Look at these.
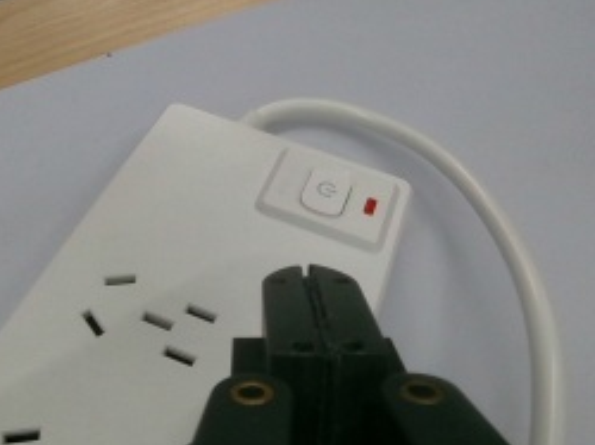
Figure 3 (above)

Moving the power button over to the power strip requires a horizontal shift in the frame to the left.
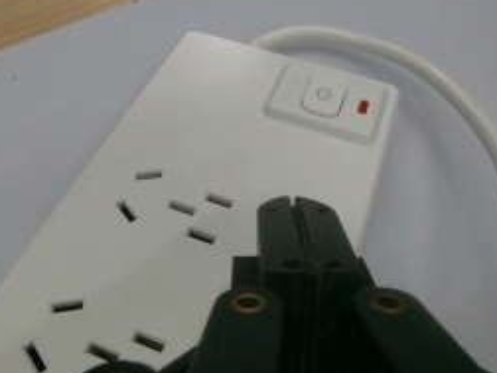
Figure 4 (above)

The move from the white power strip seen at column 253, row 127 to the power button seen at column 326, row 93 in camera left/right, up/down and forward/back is 2.5 centimeters to the right, 1.3 centimeters up and 0.6 centimeters forward.
